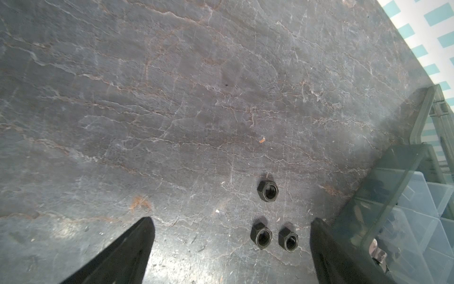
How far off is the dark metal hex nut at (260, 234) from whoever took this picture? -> Roughly 18.1cm.
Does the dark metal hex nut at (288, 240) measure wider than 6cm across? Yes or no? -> No.
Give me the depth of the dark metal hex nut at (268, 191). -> Roughly 18.7cm.
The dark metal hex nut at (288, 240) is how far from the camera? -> Roughly 19.0cm.
